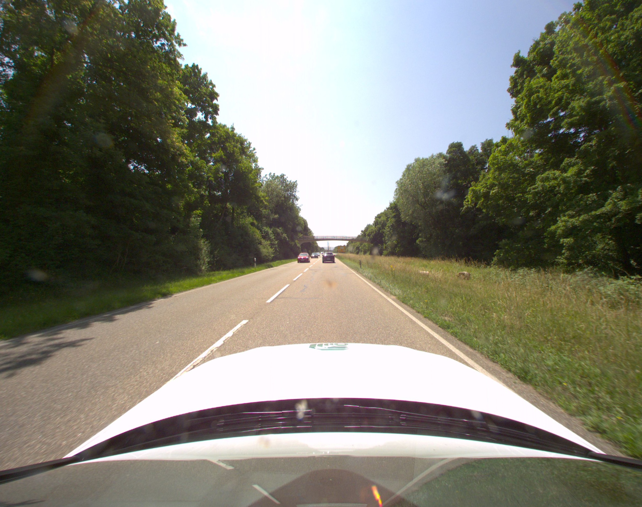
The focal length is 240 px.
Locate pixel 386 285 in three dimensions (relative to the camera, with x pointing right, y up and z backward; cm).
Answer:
(250, -136, -991)

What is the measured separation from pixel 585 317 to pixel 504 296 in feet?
6.27

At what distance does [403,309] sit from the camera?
629cm

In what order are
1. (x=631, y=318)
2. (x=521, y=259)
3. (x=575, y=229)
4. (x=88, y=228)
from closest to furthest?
1. (x=631, y=318)
2. (x=88, y=228)
3. (x=575, y=229)
4. (x=521, y=259)

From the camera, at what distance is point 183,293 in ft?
29.9

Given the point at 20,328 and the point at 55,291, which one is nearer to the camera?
the point at 20,328

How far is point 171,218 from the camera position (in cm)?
1440

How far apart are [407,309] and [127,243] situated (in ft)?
50.6

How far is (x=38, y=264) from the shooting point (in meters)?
8.49

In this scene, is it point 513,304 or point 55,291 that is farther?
point 55,291

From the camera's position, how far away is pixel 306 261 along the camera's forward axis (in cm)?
3658

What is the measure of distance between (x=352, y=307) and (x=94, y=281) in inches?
473

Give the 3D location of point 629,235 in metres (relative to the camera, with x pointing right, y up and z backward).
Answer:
(17.61, 0.96, -13.89)

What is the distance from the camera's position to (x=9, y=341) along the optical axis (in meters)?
4.28

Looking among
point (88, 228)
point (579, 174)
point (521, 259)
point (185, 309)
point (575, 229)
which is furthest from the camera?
point (521, 259)

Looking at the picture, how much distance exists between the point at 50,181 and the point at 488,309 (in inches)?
642

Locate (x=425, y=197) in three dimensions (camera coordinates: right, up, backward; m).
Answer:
(12.22, 6.66, -29.47)

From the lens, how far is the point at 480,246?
28858 mm

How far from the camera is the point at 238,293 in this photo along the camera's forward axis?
8985mm

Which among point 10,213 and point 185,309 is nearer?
point 185,309

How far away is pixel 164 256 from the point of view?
15862 mm

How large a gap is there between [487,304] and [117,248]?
19.2 metres

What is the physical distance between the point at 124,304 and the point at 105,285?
5.75 metres
